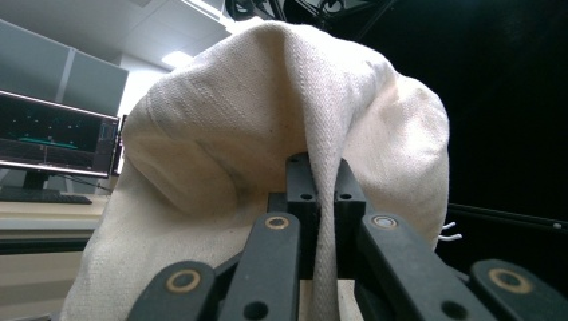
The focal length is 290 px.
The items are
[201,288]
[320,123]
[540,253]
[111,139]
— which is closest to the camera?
[201,288]

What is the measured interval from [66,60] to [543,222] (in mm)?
2407

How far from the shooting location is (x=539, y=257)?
91.4 cm

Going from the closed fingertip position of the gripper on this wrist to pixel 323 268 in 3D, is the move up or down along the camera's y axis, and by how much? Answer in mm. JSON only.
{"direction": "down", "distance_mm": 24}

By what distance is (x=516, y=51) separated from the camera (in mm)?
965

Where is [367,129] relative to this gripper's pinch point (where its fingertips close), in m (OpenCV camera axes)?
(0.032, -0.022, 0.035)

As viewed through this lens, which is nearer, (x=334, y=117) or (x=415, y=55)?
(x=334, y=117)

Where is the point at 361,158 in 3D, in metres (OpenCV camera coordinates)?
(0.037, -0.001, 0.137)

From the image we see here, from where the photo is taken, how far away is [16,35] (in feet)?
5.18

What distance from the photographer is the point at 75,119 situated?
148.9cm

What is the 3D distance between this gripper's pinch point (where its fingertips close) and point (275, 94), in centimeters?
3.5

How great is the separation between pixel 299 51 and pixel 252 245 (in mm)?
66

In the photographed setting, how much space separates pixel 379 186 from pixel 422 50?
1239 millimetres

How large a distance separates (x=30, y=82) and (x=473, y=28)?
7.203 feet

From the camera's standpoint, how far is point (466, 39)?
1.06m

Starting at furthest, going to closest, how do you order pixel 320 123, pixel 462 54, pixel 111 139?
pixel 111 139, pixel 462 54, pixel 320 123

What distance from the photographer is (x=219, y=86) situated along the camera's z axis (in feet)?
0.35

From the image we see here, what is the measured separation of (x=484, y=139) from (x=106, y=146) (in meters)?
1.77

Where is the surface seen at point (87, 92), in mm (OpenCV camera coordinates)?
(-1219, -420, 1799)

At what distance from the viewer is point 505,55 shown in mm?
984

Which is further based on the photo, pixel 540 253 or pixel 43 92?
pixel 43 92

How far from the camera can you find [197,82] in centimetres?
10.8

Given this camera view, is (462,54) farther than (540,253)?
Yes

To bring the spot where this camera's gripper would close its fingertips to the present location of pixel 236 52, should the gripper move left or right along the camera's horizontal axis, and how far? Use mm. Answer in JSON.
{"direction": "left", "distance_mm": 28}

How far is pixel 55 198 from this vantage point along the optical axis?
1.39 metres

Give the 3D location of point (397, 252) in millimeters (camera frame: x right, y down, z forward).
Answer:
(25, 20, 62)

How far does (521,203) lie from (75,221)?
1.63m
